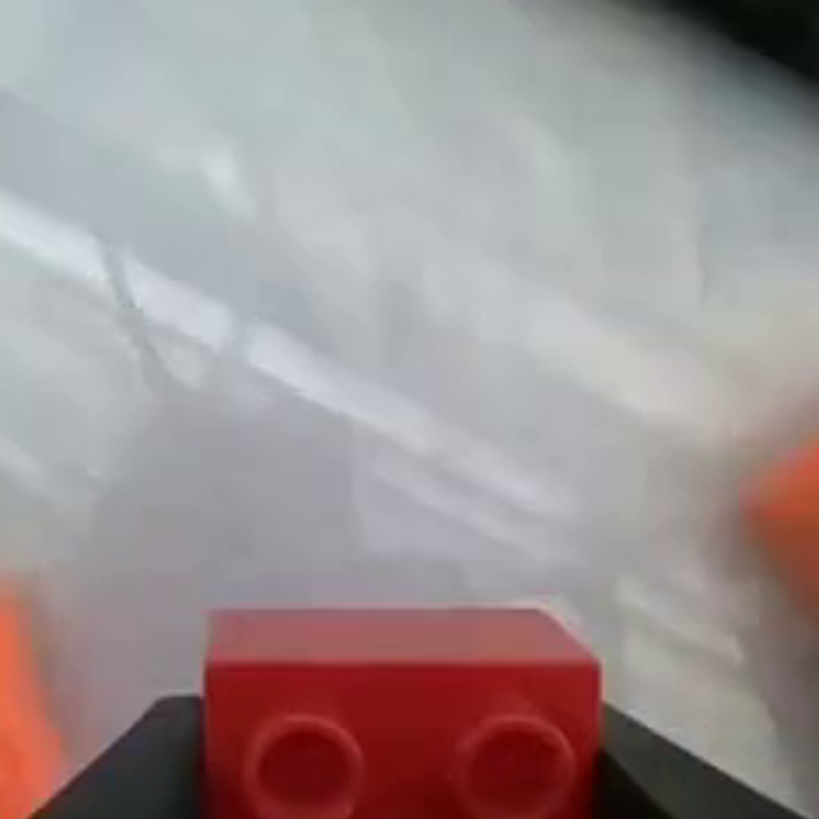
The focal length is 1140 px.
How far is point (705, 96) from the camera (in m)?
0.15
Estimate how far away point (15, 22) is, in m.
0.15
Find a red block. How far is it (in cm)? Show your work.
Location: (400, 719)
Edge pixels: (208, 815), (586, 815)
Span in the image = 586 - 208 = 378 px
True span ≈ 3.0 cm
Depth = focal length × true span / span in the image = 1140 × 3.0 / 378 = 9.0 cm
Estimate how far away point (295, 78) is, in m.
0.15
